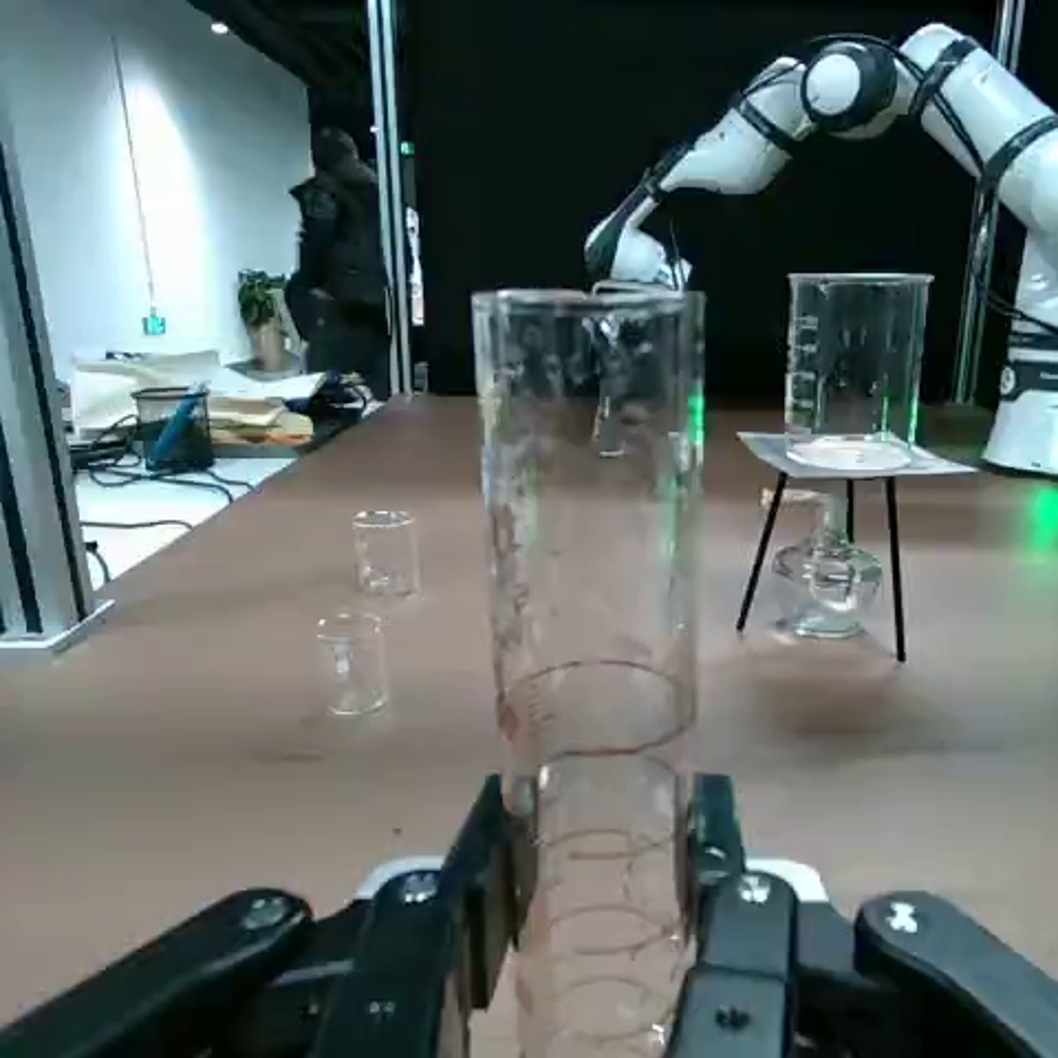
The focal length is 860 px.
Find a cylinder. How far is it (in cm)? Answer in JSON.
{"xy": [591, 512], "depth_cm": 11.5}
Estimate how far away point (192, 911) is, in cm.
33.5
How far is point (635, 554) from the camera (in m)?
0.117
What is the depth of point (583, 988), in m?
0.135
